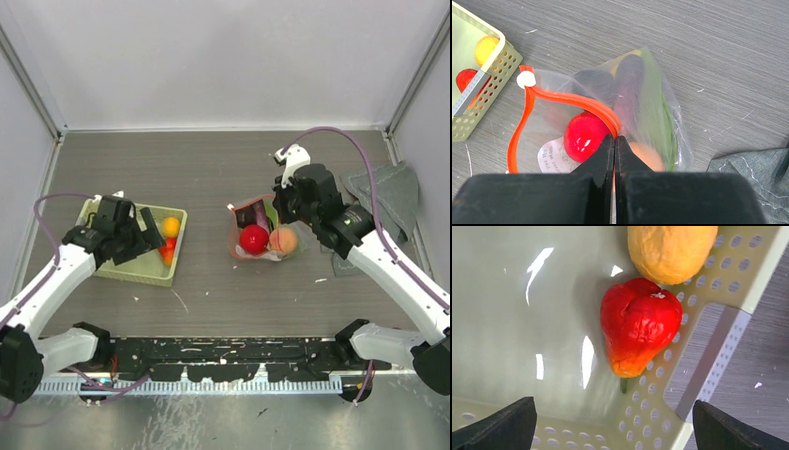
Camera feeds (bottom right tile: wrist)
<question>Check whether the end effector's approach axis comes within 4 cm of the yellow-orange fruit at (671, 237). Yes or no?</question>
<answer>No.</answer>
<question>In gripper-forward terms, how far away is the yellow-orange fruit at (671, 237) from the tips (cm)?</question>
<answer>8.4</answer>
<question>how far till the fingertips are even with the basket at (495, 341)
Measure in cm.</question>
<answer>6.4</answer>
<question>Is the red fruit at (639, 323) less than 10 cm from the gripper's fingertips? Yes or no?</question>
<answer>Yes.</answer>
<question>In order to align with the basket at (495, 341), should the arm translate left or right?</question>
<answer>left</answer>
